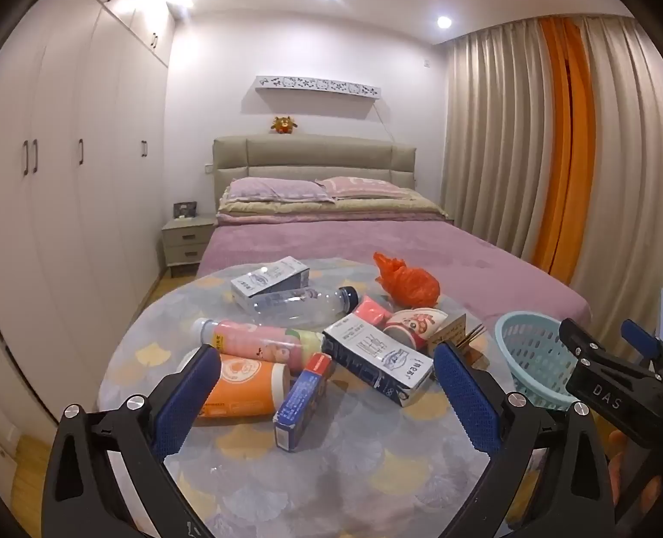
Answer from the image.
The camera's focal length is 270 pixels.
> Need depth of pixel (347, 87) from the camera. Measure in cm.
204.1
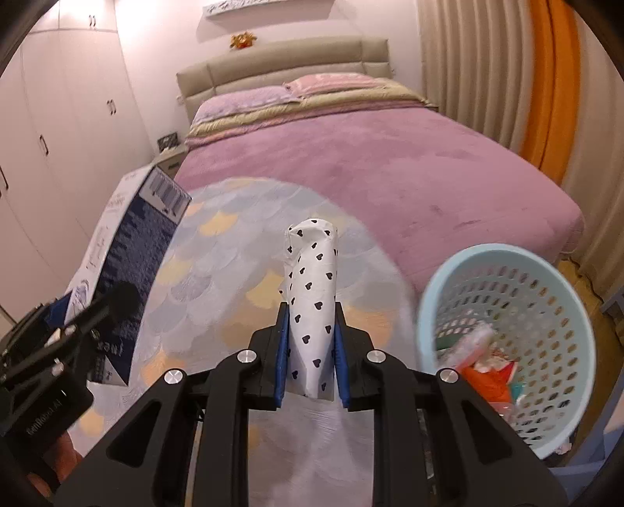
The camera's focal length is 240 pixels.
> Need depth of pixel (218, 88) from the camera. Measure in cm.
151.3
